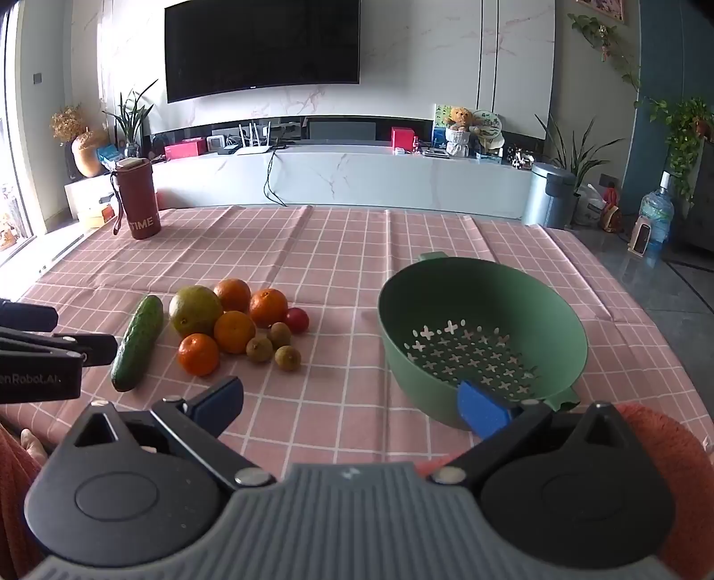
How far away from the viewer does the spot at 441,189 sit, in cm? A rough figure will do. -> I'd say 177 centimetres.
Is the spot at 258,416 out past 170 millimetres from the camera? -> yes
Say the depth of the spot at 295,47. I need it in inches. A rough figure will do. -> 57 inches, roughly.
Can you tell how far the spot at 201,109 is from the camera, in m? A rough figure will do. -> Maybe 1.76 metres.
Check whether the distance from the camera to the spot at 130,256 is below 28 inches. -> yes
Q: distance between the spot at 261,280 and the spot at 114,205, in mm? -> It comes to 1970 millimetres.
